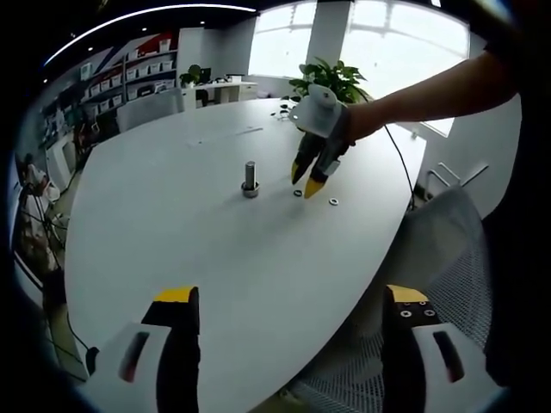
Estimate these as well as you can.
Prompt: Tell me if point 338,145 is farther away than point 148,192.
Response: no

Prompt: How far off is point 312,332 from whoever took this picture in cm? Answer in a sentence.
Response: The camera sees point 312,332 at a depth of 17.6cm.

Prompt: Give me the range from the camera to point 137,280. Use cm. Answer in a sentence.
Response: Looking through the camera, point 137,280 is about 18.0cm away.

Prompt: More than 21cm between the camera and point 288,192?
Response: yes

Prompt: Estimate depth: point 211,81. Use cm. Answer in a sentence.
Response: The range from the camera to point 211,81 is 239.0cm.

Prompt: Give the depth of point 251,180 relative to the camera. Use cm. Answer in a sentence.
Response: From the lens, point 251,180 is about 32.2cm away.

